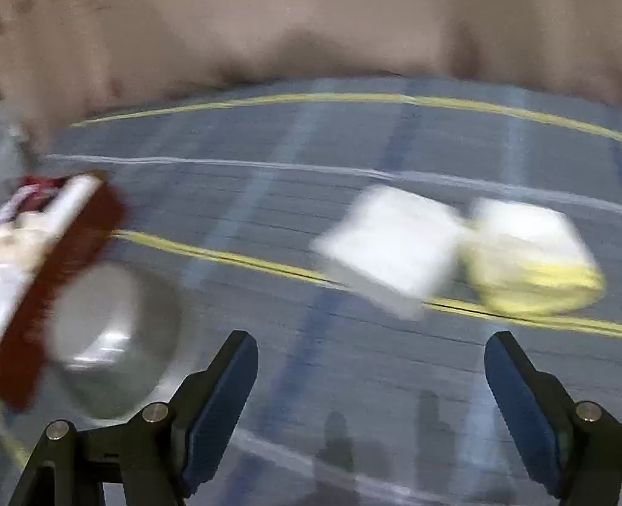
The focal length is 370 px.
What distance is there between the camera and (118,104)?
587mm

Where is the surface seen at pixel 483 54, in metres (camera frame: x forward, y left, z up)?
(0.309, -0.169, 0.203)

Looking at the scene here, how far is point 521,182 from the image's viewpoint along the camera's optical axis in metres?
0.251

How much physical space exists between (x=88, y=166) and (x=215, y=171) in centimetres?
25.8

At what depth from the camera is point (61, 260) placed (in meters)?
0.268

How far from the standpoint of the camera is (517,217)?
0.196 m

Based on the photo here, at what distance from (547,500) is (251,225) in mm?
263

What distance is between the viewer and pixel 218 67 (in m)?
0.436

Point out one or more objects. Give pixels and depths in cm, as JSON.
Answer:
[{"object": "white-and-yellow cloth", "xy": [532, 266], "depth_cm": 16.7}]

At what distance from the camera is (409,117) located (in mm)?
332

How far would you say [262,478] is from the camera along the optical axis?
16.0 cm

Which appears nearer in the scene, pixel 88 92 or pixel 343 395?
pixel 343 395

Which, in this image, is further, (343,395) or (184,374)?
(184,374)

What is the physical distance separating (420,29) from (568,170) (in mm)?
207

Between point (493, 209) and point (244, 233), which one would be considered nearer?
point (493, 209)

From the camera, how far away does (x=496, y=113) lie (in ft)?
0.997

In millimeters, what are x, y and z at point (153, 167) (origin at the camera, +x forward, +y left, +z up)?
(394, 183, 95)

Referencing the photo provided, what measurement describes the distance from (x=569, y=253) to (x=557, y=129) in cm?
17.6
